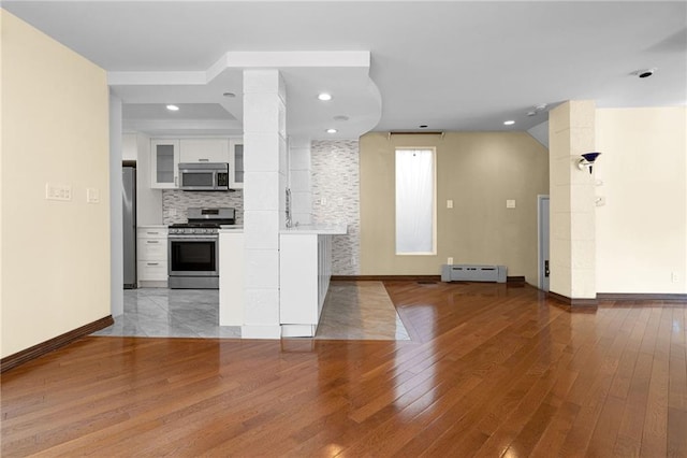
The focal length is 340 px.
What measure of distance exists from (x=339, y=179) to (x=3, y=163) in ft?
13.5

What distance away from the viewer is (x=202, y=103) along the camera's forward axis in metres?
4.09

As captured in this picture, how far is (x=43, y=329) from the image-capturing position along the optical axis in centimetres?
259

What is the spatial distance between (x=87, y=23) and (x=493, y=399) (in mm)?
3624

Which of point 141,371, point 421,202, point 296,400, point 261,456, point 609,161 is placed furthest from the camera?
point 421,202

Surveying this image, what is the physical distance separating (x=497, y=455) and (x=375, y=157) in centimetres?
478

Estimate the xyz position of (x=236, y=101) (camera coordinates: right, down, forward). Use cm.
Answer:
(-114, -135, 366)

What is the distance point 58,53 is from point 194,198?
117 inches

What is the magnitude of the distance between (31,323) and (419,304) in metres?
3.58

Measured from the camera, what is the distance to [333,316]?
3592mm

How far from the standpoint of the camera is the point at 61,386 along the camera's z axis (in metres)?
2.07

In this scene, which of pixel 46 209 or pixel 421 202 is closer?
pixel 46 209

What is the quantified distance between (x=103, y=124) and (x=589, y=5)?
13.2 feet

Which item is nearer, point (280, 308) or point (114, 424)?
point (114, 424)

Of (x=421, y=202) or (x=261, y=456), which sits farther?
(x=421, y=202)

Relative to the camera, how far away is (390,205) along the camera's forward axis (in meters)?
5.74

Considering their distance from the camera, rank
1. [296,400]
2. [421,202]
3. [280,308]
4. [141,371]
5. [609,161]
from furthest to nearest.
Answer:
1. [421,202]
2. [609,161]
3. [280,308]
4. [141,371]
5. [296,400]

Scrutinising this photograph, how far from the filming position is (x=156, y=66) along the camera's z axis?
311cm

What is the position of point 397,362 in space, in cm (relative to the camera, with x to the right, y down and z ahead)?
(38, 93, 240)

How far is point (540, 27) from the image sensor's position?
8.20 ft

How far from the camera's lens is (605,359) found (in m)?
2.47

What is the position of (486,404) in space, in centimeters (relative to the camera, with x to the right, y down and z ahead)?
(77, 95, 186)

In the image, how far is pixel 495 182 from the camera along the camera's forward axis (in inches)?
223
